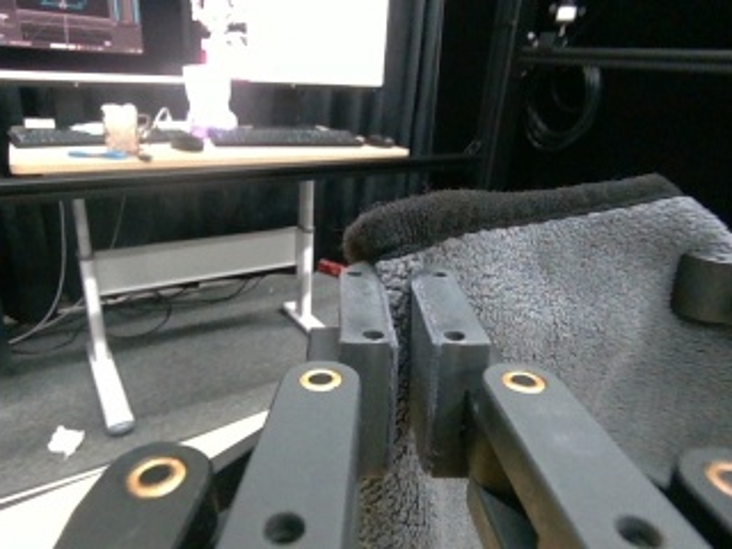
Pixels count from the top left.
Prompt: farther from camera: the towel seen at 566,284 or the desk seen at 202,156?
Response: The desk.

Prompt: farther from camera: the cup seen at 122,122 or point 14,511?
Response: The cup seen at 122,122.

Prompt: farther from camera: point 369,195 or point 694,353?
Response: Point 369,195.

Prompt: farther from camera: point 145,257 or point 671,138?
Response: Point 145,257.

